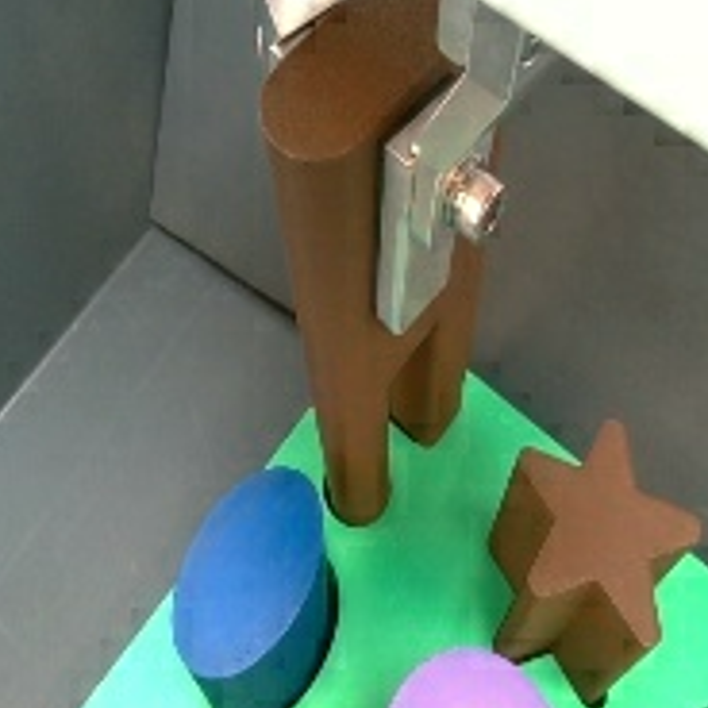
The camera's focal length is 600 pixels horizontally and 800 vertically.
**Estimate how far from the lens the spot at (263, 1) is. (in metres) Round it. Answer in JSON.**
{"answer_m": 0.12}

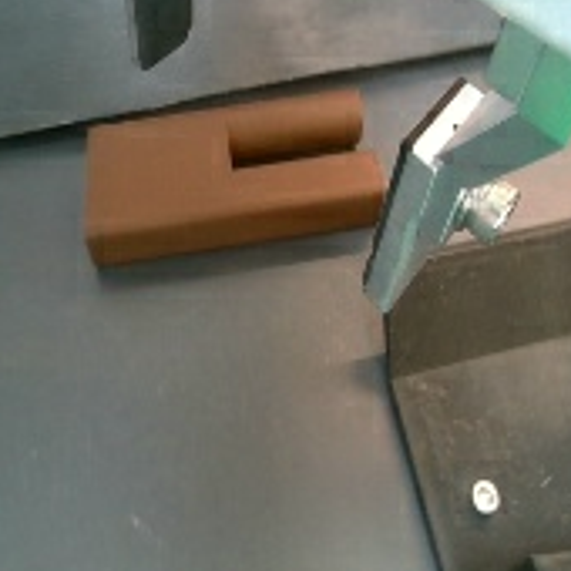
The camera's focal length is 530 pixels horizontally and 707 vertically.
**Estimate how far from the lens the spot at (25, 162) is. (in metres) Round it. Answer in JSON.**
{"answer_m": 0.29}

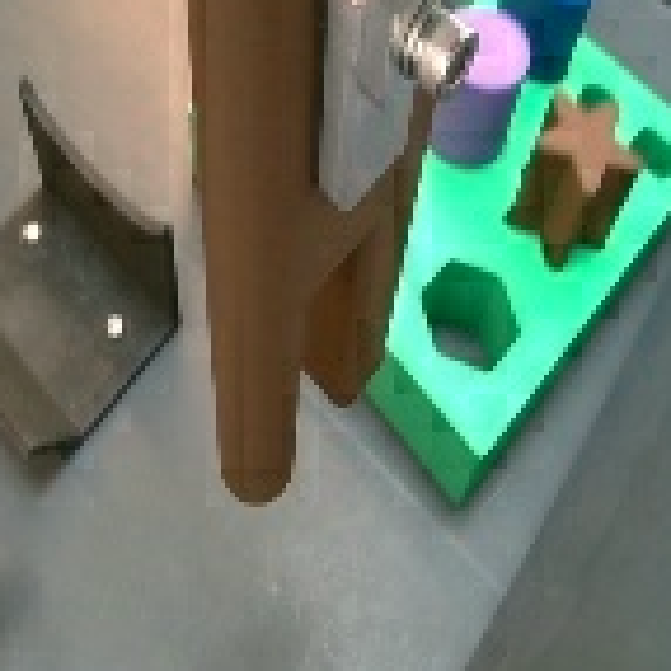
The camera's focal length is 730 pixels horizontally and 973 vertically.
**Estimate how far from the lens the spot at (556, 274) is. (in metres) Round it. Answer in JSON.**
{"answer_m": 0.41}

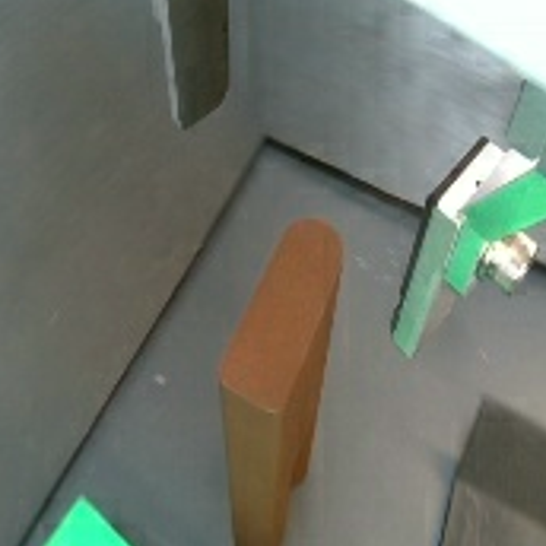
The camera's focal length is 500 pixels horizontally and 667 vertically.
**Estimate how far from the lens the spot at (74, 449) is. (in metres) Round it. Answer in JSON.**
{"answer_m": 0.29}

